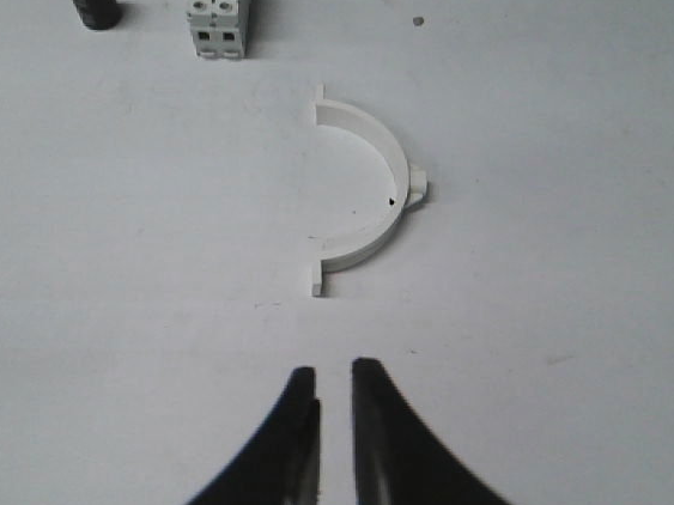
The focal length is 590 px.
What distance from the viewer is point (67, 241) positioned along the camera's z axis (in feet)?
1.205

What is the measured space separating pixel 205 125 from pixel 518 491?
29.9 centimetres

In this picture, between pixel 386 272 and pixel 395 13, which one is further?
pixel 395 13

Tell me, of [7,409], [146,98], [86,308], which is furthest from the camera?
[146,98]

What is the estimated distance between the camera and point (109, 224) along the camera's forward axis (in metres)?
0.373

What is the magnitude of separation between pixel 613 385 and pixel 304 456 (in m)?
0.292

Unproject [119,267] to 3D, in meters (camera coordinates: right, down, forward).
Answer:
(-0.133, 0.009, 0.360)

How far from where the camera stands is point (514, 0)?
471 millimetres

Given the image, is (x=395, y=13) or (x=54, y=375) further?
(x=395, y=13)

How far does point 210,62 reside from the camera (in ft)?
1.423

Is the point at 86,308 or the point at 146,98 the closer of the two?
the point at 86,308

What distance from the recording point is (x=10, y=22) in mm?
447

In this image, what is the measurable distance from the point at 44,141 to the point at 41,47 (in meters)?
0.088

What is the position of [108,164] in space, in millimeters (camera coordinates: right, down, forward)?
(-152, -59, 392)

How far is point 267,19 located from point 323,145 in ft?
0.410

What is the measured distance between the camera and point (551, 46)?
1.476ft

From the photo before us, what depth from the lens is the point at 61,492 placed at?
305 millimetres

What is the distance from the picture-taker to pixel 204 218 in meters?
0.377

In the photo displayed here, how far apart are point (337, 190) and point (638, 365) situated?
0.208 meters

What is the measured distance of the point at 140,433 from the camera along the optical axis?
318 mm

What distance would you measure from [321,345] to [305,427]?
0.247m

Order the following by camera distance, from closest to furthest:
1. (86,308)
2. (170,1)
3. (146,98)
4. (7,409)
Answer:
(7,409)
(86,308)
(146,98)
(170,1)

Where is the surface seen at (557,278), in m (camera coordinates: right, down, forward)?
(0.135, 0.016, 0.365)
